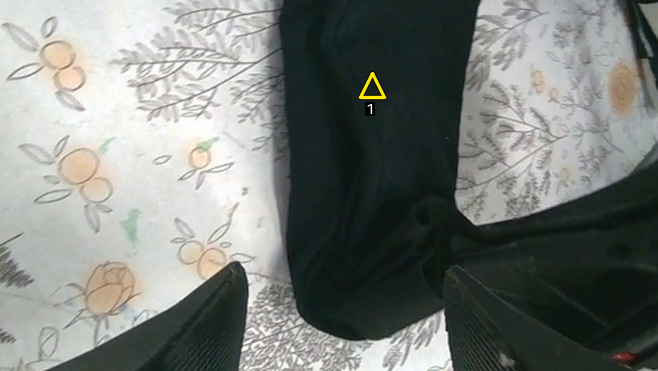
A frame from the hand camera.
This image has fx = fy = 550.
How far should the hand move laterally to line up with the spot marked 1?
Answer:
0.4 inches right
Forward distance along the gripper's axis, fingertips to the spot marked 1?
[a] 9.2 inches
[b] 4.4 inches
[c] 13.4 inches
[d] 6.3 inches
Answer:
[b] 4.4 inches
